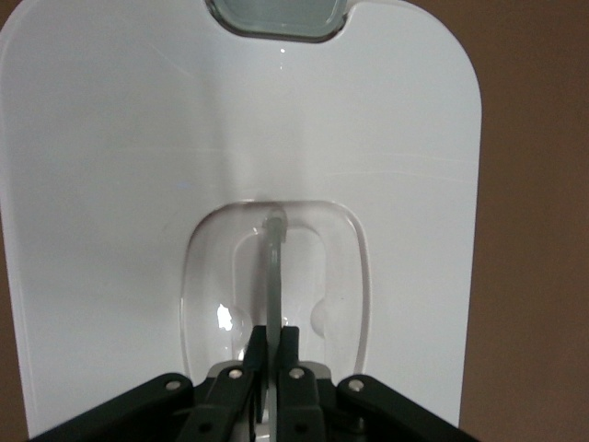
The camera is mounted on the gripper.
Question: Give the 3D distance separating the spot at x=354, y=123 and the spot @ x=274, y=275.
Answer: about 3.7 inches

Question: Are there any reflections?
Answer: Yes, there is a bright glint of light in the shiny recess.

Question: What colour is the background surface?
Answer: The background surface is brown.

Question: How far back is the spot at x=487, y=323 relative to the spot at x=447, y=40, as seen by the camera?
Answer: about 8.1 inches

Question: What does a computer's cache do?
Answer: A cache keeps frequently used data close at hand so it can be accessed faster.

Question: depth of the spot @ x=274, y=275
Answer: about 6.8 inches

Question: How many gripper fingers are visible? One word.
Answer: Two

